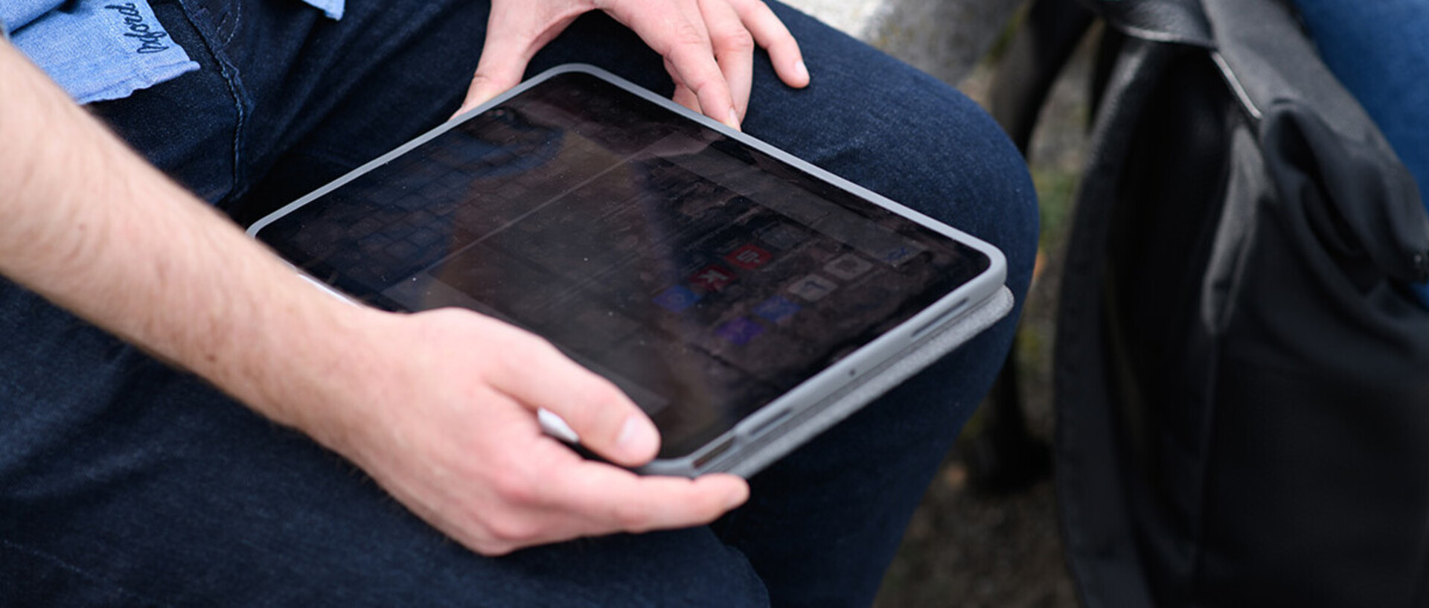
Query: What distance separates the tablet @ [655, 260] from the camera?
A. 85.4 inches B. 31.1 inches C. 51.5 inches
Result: B.
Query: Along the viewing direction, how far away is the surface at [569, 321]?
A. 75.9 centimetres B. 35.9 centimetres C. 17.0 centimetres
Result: A.
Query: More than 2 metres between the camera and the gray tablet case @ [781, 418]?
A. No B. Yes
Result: A.
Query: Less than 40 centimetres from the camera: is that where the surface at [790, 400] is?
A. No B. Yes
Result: A.
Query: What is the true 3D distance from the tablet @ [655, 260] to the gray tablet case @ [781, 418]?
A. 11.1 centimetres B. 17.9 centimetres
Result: A.
